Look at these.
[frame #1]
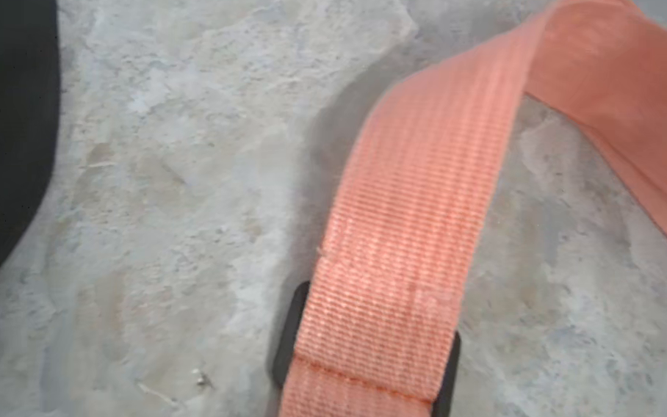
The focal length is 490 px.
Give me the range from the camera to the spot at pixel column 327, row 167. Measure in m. 0.163 metres
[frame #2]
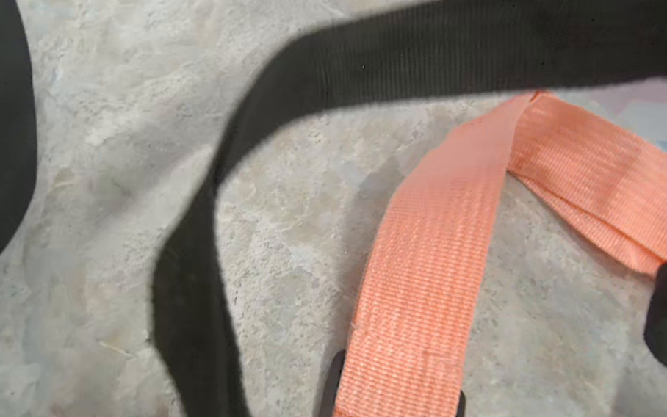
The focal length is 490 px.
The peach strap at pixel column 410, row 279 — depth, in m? 0.176 metres
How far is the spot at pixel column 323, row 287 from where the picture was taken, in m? 0.190 metres
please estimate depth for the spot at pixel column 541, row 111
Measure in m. 0.241 metres
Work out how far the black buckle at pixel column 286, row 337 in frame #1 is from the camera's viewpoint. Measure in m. 0.131 metres
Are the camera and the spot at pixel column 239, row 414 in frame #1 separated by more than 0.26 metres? no
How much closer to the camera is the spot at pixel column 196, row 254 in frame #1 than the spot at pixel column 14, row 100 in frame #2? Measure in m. 0.033 metres
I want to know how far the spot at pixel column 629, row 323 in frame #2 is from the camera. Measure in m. 0.229 metres
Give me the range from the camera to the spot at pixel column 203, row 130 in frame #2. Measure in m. 0.213 metres
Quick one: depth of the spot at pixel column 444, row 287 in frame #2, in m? 0.174 metres
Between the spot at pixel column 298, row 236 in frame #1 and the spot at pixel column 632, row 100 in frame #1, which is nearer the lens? the spot at pixel column 298, row 236 in frame #1
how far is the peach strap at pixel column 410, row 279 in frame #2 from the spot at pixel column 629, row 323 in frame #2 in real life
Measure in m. 0.117 metres
